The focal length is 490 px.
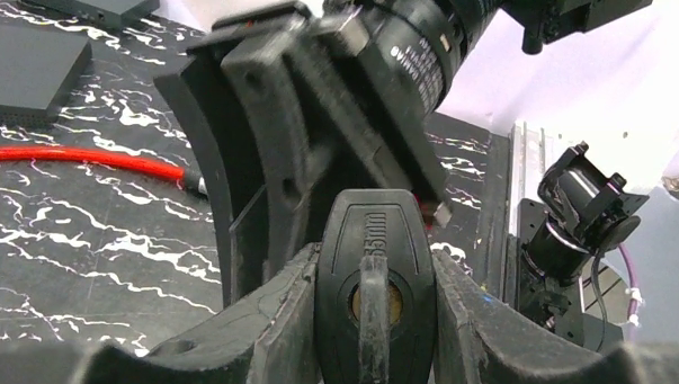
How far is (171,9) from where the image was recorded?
2.567ft

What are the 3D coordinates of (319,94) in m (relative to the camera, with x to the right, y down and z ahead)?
(-0.005, -0.027, 0.137)

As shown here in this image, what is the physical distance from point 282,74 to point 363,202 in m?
0.040

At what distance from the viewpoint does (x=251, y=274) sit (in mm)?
179

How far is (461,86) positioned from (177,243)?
1.542 feet

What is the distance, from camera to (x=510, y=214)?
0.586 meters

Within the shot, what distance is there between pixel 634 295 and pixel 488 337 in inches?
21.14

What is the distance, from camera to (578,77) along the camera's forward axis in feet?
2.212

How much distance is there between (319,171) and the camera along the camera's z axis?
147 mm

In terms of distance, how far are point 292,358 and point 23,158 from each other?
1.664 feet

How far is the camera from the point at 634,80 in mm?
653

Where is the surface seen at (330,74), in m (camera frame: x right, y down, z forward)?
(-0.002, -0.033, 0.140)

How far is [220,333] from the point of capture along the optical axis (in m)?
0.082

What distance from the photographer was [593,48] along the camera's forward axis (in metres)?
0.643

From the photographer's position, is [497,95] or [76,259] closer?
[76,259]

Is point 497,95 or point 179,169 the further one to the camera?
point 497,95

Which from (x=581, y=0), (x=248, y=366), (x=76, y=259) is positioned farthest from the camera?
(x=76, y=259)
